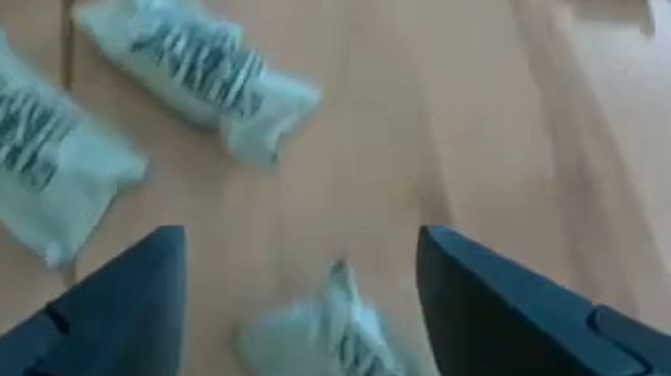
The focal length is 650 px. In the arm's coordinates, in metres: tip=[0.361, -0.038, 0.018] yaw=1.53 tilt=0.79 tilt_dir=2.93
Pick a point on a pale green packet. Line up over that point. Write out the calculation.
Pale green packet: at (327, 361)
Where the gripper would land: (281, 294)
Gap right in the image ≈ 0.008 m
Gap up in the image ≈ -0.014 m
Image right, in the arm's axes = (cos(yaw), sin(yaw)) = (cos(1.53), sin(1.53)) = (0.041, 0.999)
Image up, in the arm's axes = (-sin(yaw), cos(yaw)) = (-0.999, 0.041)
Move = gap right · image right + gap up · image up = 0.008 · (0.041, 0.999) + (-0.014) · (-0.999, 0.041) = (0.014, 0.007) m
Target = tip + move = (0.361, -0.038) + (0.014, 0.007) = (0.375, -0.031) m
Length of the move = √(0.014² + 0.007²) = 0.016 m
Lined up before the move (within 0.02 m)? 0.016 < 0.02, so yes
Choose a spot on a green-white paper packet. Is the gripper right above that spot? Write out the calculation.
Green-white paper packet: at (46, 165)
Where the gripper would land: (281, 294)
Gap right in the image ≈ -0.049 m
Gap up in the image ≈ 0.022 m
Image right, in the arm's axes = (cos(yaw), sin(yaw)) = (cos(1.53), sin(1.53)) = (0.041, 0.999)
Image up, in the arm's axes = (-sin(yaw), cos(yaw)) = (-0.999, 0.041)
Move = gap right · image right + gap up · image up = -0.049 · (0.041, 0.999) + 0.022 · (-0.999, 0.041) = (-0.024, -0.048) m
Target = tip + move = (0.361, -0.038) + (-0.024, -0.048) = (0.337, -0.086) m
Length of the move = √((-0.024)² + (-0.048)²) = 0.054 m
Lined up (within 0.02 m)? 0.054 ≥ 0.02, so no
